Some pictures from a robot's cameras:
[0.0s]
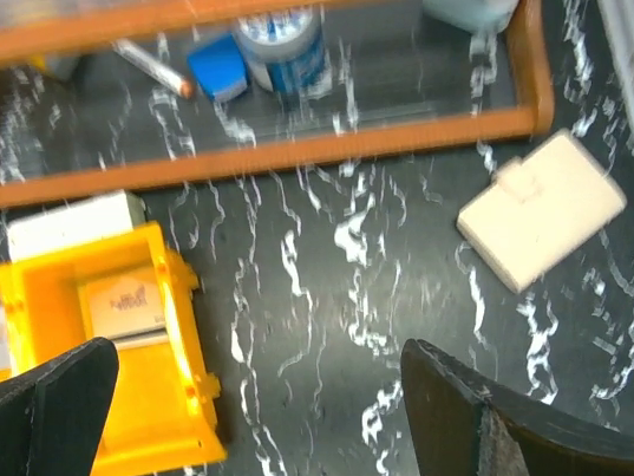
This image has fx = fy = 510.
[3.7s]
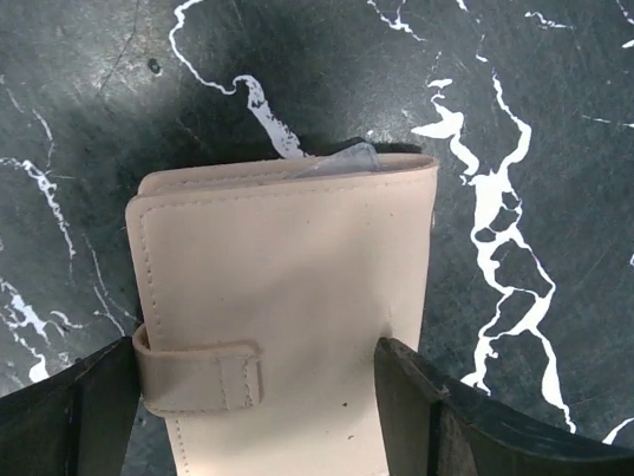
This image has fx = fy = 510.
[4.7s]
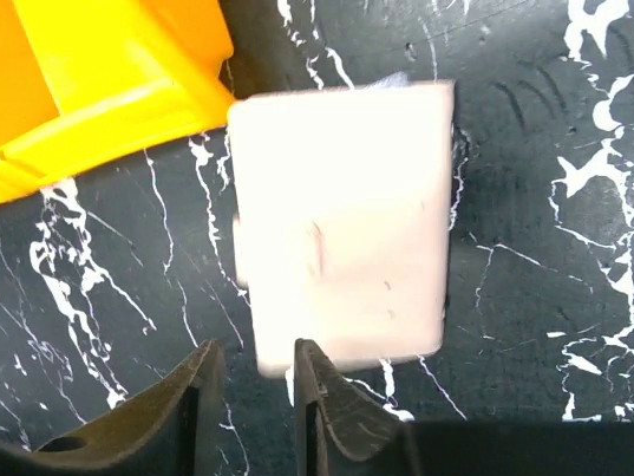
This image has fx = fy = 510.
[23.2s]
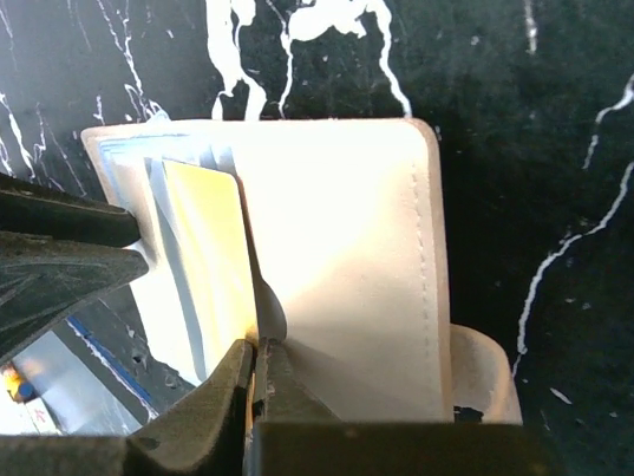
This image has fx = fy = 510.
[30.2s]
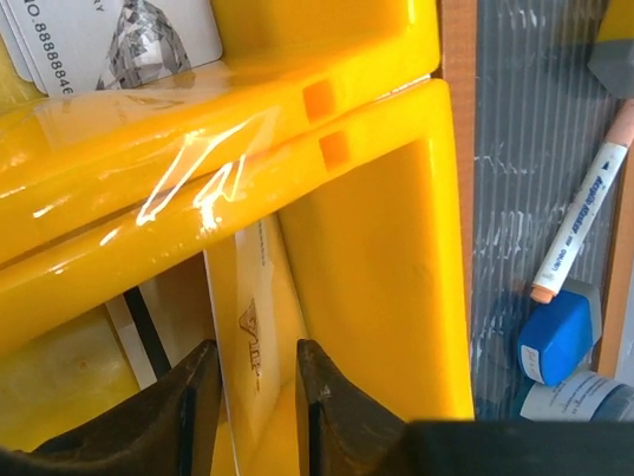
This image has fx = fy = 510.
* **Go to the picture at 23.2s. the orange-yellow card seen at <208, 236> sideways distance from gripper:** left: 13 mm
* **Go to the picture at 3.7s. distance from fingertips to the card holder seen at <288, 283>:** 28 mm
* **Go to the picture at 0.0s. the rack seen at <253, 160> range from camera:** 423 mm
